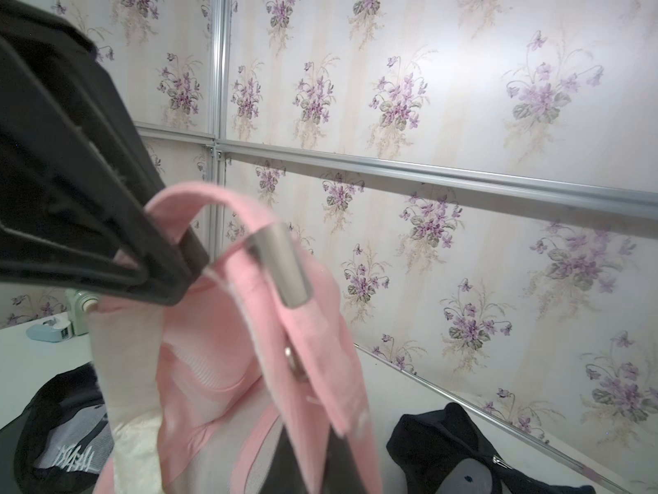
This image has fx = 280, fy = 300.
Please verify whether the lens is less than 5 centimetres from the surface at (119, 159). No
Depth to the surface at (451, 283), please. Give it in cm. 57.6
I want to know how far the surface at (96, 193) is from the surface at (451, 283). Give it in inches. 23.5
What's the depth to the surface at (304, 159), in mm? 657
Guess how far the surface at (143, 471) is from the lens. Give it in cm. 14.0
